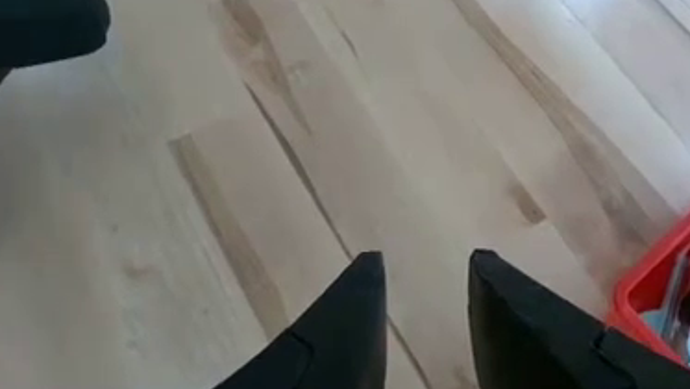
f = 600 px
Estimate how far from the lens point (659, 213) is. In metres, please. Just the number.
0.270
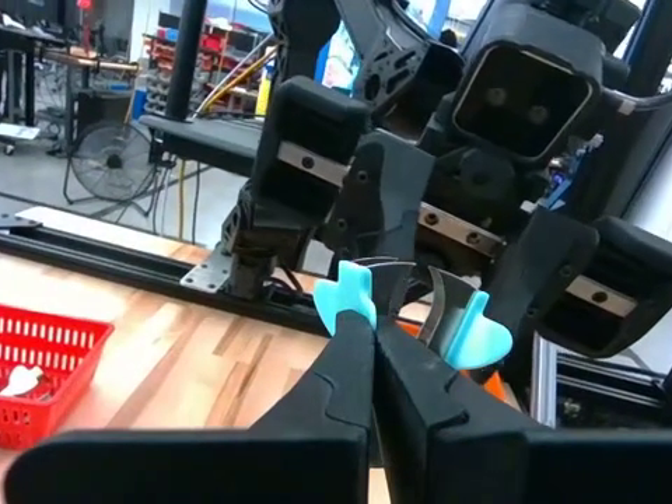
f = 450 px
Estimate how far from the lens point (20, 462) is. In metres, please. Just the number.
0.035
